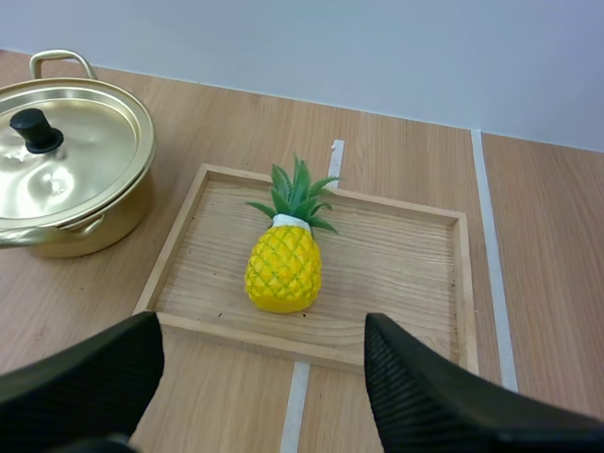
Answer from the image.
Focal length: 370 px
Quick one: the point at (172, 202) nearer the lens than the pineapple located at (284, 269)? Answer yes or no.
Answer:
No
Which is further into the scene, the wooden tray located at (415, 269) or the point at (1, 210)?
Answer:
The wooden tray located at (415, 269)
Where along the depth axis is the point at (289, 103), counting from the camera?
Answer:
451mm
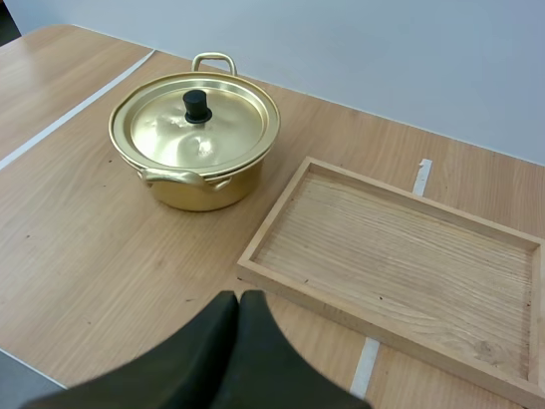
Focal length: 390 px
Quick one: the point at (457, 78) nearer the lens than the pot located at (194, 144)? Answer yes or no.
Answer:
No
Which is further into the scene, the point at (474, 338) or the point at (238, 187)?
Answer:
The point at (238, 187)
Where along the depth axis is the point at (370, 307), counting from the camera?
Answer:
335mm
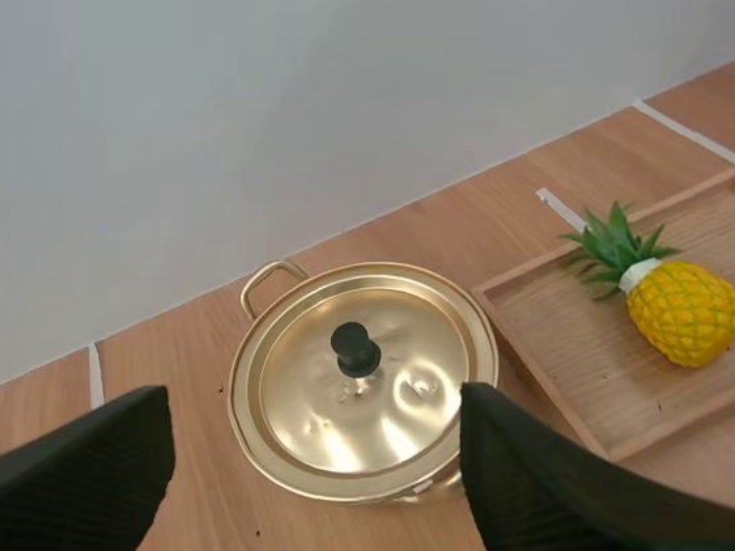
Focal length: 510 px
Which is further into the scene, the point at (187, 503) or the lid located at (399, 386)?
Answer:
The point at (187, 503)
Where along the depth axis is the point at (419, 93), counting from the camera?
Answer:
443mm
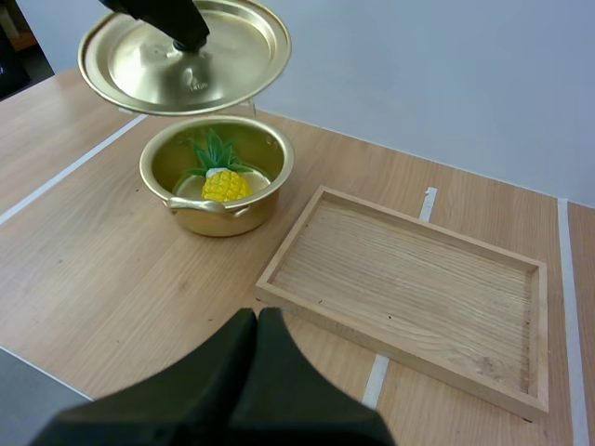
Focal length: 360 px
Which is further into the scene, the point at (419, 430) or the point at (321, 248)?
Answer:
The point at (321, 248)
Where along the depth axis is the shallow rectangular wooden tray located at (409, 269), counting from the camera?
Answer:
380mm
